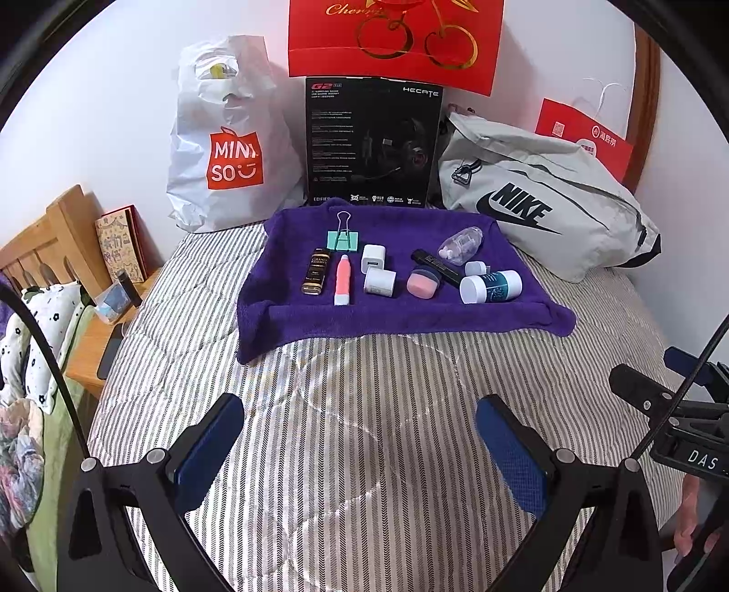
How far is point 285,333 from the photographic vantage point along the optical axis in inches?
10.62

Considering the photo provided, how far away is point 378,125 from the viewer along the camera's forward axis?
14.03 inches

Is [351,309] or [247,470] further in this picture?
[351,309]

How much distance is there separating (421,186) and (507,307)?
0.280m

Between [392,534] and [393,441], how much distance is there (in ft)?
0.259

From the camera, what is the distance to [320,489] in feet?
0.602

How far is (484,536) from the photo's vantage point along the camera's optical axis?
0.152m

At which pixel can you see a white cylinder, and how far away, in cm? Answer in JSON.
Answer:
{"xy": [379, 281], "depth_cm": 29.9}

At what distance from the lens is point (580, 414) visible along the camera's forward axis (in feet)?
0.713

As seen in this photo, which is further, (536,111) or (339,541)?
(536,111)

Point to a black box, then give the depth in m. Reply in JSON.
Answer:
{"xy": [374, 145], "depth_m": 0.383}

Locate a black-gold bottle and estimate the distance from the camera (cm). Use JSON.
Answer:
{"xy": [316, 269], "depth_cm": 32.9}

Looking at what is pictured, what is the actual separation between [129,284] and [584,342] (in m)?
0.858

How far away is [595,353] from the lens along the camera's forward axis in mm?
270

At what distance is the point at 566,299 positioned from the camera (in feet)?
1.107

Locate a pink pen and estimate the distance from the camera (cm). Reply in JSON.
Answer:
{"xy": [342, 279], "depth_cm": 31.7}

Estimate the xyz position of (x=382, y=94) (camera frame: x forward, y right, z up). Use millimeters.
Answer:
(316, 32, 328)

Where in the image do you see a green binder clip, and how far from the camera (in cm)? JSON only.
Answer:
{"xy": [342, 239], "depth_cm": 36.5}

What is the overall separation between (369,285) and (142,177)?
61.8cm

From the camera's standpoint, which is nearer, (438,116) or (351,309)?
(351,309)

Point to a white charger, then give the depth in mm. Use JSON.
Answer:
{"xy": [374, 258], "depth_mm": 322}

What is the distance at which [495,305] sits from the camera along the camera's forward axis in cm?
26.7

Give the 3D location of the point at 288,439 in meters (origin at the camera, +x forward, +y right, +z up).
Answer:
(0.211, -0.060, -0.101)
